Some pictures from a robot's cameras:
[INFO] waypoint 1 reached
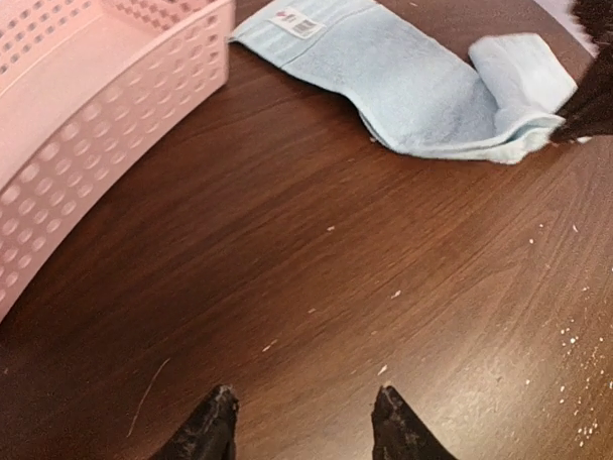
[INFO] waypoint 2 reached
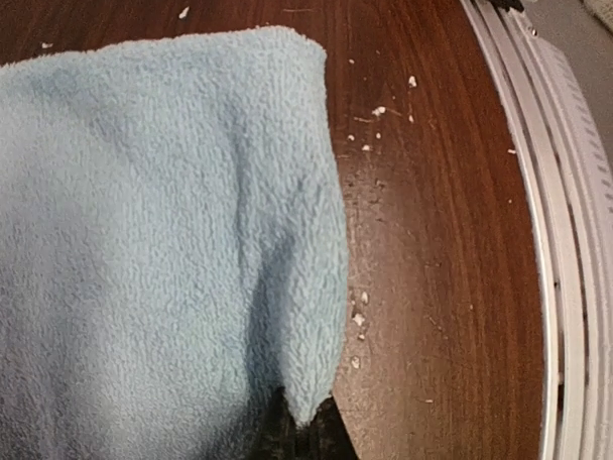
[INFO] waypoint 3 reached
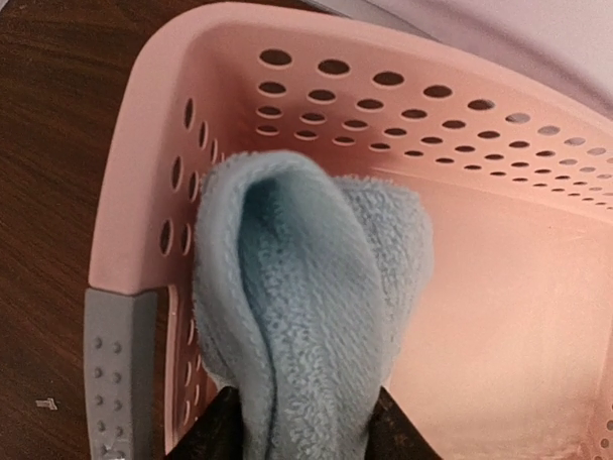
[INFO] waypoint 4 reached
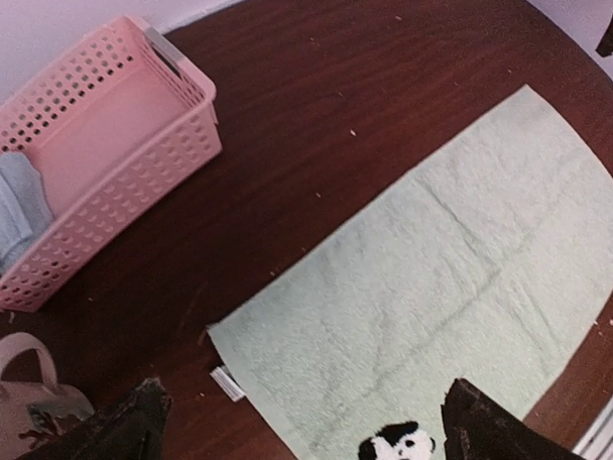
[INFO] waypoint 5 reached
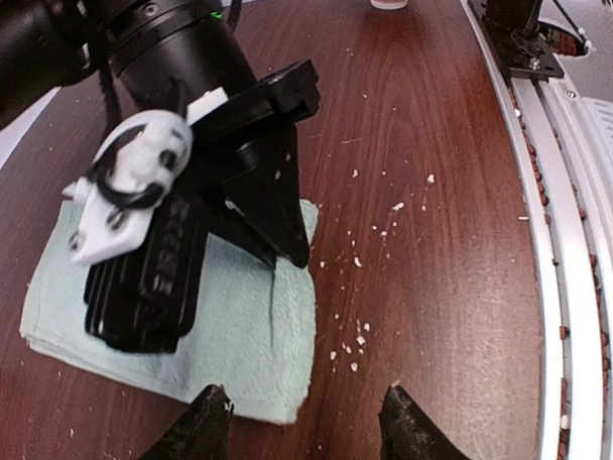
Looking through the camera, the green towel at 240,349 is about eighteen centimetres away.
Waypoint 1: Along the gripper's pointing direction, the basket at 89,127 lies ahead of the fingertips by ten centimetres.
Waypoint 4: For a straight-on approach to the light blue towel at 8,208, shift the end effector twenty-nine centimetres to the left and zero centimetres up.
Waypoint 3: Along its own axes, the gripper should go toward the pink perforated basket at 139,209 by three centimetres to the left and seven centimetres up.
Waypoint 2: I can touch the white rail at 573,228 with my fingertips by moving sixteen centimetres to the right, two centimetres up and eight centimetres forward.
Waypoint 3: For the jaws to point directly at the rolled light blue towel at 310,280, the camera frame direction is up.
